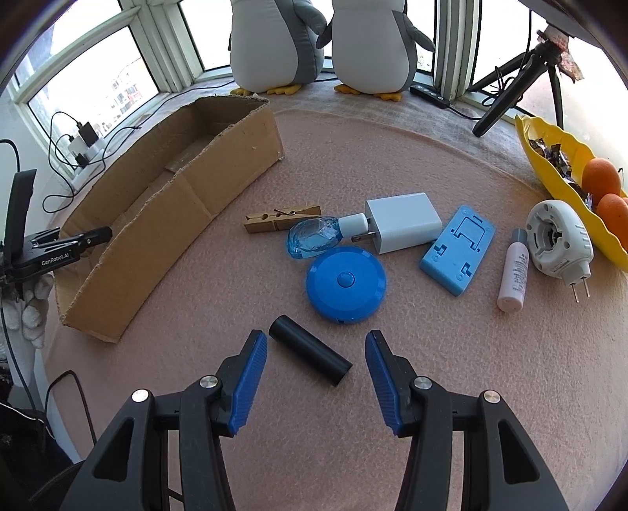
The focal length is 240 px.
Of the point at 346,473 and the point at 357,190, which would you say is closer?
the point at 346,473

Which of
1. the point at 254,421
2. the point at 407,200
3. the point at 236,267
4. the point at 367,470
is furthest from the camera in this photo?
the point at 236,267

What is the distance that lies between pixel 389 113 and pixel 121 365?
15.95 inches

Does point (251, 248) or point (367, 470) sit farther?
point (251, 248)

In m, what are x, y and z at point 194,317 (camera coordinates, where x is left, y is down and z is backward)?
(0.089, 0.032, -0.162)

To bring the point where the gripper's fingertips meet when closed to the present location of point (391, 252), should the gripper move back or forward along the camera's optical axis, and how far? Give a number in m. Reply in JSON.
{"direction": "forward", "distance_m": 0.035}

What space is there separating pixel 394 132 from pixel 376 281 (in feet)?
0.62

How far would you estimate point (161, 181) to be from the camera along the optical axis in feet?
0.81

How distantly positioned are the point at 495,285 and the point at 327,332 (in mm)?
127

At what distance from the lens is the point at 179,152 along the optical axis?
263 mm

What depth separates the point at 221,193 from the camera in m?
0.19

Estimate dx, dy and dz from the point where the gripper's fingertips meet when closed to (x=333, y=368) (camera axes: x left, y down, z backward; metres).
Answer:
(-0.009, 0.014, 0.007)

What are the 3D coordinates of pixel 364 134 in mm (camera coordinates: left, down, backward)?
(-54, -151, -231)

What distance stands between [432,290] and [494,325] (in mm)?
53

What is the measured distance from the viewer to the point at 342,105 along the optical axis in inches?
10.75

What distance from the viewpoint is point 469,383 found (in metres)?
0.12

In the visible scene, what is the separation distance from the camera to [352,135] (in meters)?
0.23

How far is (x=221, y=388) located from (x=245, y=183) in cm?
18.1

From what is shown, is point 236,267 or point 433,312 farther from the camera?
point 236,267

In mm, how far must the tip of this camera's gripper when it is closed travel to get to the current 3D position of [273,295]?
49

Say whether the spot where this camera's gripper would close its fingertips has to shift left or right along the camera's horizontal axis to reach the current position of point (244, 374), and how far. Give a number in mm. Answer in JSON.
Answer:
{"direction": "left", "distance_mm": 27}

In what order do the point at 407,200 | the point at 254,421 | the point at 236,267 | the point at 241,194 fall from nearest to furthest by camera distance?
the point at 254,421 → the point at 407,200 → the point at 236,267 → the point at 241,194

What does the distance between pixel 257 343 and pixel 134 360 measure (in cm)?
14.2

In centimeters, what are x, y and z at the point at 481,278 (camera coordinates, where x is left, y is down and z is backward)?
(-12.0, 0.3, -14.5)

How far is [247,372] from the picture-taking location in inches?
3.20

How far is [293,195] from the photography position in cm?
20.0

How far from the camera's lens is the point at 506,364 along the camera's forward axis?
116 millimetres
